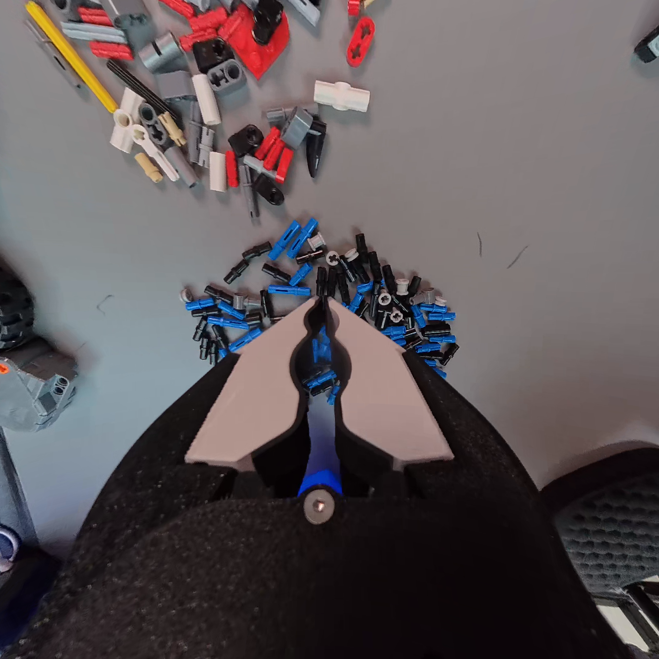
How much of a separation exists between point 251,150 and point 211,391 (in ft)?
0.38

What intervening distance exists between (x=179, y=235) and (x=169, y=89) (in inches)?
2.42

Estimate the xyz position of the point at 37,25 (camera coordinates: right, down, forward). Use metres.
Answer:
(-0.116, -0.121, 0.110)

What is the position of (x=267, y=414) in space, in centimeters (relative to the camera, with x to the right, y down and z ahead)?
(-1.7, 2.3, 7.4)

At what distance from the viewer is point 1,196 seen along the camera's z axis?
5.35 inches

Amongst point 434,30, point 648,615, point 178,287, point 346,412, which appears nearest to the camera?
point 346,412

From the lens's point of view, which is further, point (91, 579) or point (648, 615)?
point (648, 615)

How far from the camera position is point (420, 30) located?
118 mm

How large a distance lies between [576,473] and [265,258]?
0.30 metres

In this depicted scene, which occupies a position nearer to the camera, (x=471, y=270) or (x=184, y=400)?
(x=184, y=400)

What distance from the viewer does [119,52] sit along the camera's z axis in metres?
0.11

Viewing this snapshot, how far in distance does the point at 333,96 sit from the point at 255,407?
0.13m

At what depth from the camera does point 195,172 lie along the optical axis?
0.14m

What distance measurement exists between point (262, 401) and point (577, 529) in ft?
1.04

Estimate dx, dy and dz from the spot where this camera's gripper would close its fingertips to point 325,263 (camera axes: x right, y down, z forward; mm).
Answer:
(-2, -23, 4)

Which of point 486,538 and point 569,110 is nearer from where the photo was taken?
point 486,538

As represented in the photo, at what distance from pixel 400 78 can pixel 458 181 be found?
53mm

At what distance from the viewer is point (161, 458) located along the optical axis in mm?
64

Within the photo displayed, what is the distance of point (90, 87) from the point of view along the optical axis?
118 mm

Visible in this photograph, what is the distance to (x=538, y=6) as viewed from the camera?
116 millimetres

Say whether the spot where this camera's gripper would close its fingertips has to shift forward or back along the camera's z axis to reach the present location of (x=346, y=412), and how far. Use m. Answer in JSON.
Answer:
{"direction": "back", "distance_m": 0.078}

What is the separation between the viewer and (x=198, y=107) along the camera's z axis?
12.2cm

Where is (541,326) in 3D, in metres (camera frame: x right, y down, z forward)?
(0.137, -0.002, 0.178)

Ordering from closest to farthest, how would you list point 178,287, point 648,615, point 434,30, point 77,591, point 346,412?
point 77,591, point 346,412, point 434,30, point 178,287, point 648,615

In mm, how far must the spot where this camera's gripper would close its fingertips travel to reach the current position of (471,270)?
86

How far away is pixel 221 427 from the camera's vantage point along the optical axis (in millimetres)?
71

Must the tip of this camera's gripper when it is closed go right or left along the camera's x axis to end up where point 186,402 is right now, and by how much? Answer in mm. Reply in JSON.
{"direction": "left", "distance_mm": 40}
